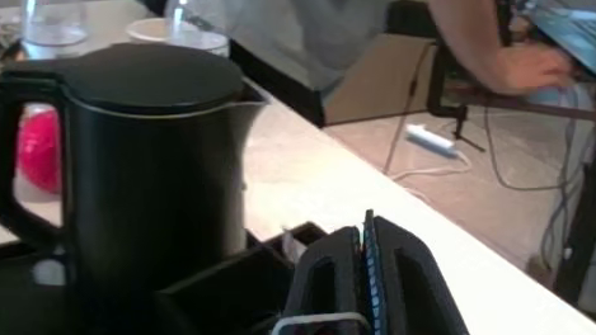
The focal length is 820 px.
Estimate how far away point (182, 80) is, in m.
0.540
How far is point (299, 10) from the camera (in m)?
1.233
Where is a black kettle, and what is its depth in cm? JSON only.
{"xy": [155, 103], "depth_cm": 51.2}
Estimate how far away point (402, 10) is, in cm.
132.9
